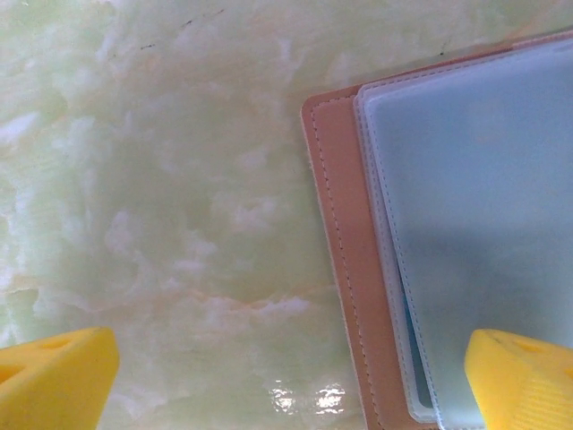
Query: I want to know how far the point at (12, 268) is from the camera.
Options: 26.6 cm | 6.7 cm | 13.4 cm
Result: 13.4 cm
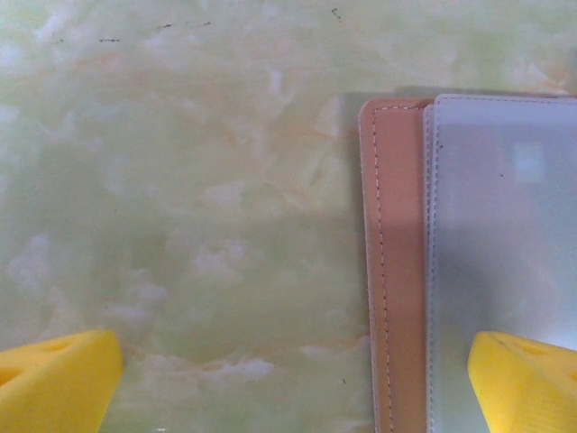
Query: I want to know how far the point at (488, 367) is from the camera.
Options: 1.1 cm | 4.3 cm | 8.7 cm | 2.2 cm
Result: 8.7 cm
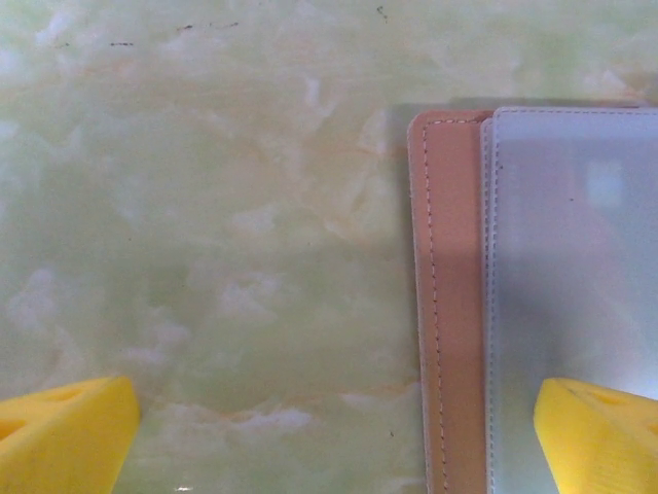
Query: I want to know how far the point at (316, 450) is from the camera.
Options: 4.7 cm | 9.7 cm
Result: 9.7 cm
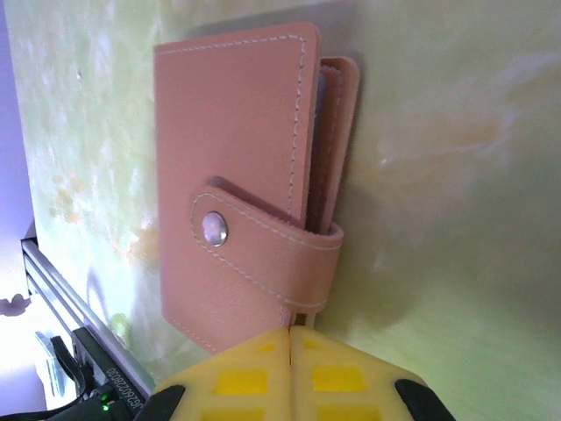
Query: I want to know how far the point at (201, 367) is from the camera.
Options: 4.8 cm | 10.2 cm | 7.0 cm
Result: 7.0 cm
